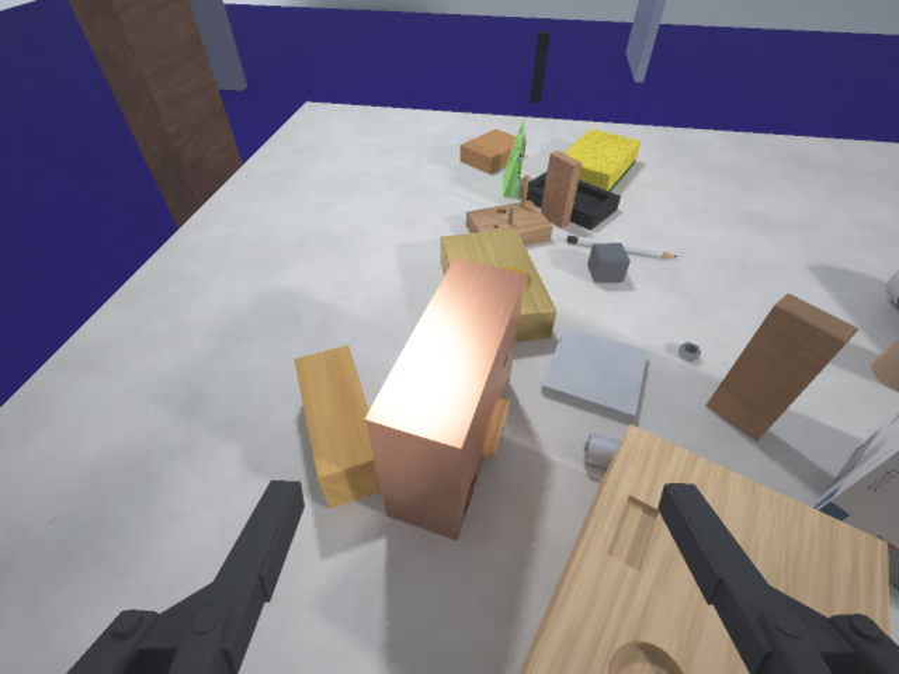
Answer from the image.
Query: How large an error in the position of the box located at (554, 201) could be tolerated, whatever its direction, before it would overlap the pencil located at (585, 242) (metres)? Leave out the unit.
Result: 0.019
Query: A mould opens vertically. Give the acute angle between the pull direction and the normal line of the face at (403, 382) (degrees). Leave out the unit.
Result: 0
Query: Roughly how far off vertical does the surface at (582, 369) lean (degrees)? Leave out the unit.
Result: 90
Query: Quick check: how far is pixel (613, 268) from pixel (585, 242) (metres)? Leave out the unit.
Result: 0.056
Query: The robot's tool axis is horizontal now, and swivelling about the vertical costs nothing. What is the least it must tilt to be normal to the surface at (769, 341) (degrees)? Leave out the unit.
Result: 0
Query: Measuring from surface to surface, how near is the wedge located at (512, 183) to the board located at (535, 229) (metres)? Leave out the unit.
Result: 0.035
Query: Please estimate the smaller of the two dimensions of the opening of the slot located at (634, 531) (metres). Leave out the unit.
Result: 0.013
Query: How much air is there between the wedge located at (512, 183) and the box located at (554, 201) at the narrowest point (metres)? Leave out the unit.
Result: 0.040
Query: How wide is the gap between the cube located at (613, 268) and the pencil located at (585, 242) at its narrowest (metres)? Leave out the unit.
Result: 0.021
